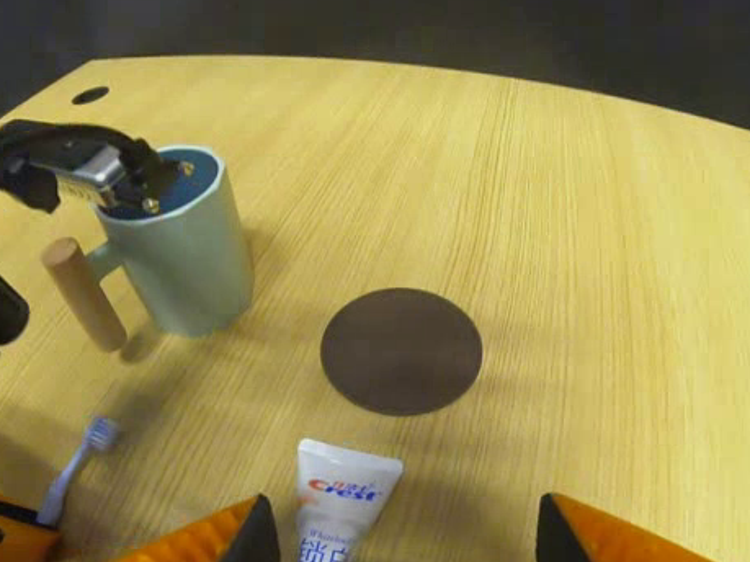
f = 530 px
* **spatial distance the cup located at (180, 252) to the dark round coaster located at (399, 337):** 0.14 m
* **the dark round coaster located at (399, 337) width:** 0.09 m
* **nearer to lens (the cup located at (180, 252) / the dark round coaster located at (399, 337)):** the cup
